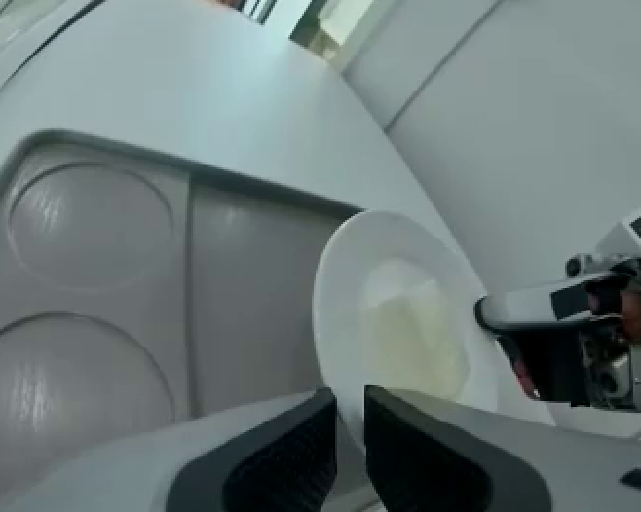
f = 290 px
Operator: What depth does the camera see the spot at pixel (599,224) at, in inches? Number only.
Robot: 15.9
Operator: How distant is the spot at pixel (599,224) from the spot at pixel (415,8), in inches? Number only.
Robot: 30.0
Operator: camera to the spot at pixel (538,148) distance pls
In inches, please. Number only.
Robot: 19.1
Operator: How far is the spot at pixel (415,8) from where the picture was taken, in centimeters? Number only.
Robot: 67.5
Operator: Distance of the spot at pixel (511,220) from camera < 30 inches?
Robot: Yep.
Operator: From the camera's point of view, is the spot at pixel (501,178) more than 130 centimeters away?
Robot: Nope.
